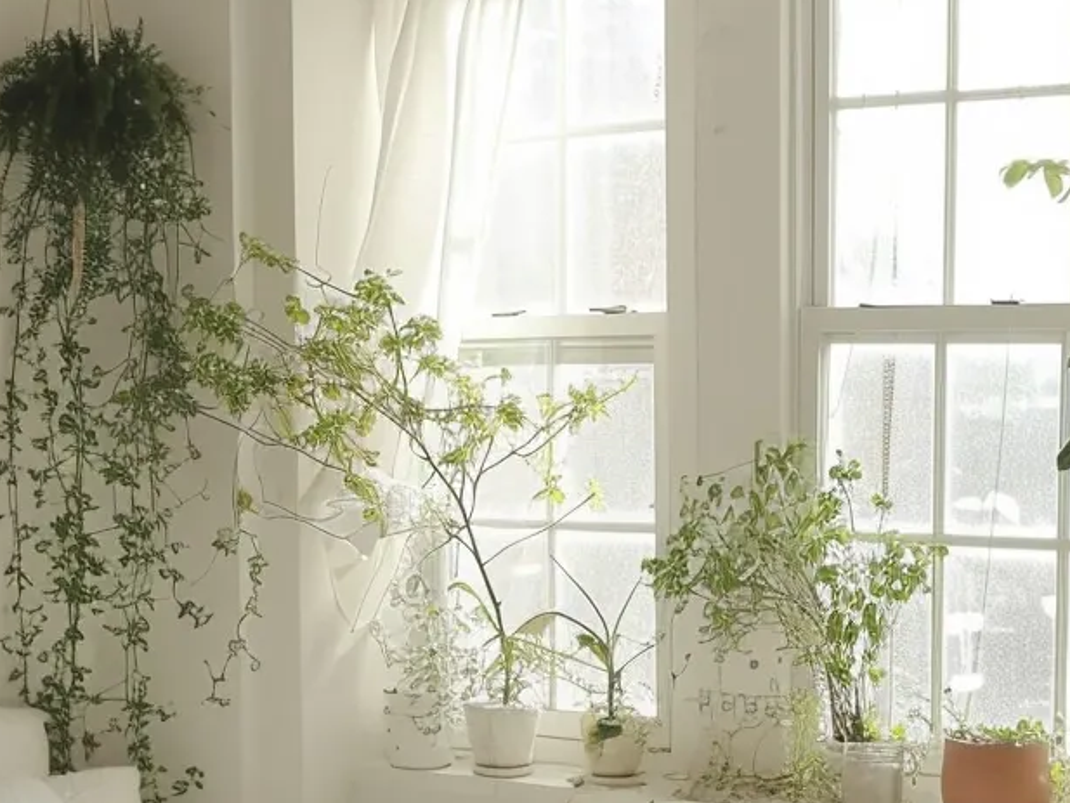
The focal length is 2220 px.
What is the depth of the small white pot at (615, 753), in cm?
458.6
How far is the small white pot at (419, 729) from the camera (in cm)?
478.5
